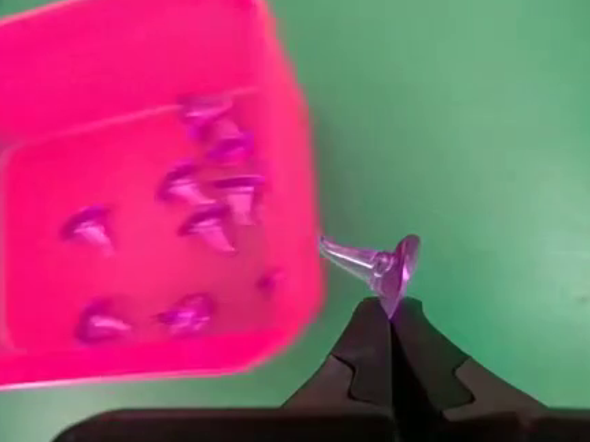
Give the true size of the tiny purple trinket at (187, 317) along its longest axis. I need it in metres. 0.025m.
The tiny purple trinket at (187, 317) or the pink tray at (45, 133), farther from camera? The pink tray.
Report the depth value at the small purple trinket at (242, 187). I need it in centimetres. 20.7cm.
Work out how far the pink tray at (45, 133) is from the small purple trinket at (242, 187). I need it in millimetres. 120mm.
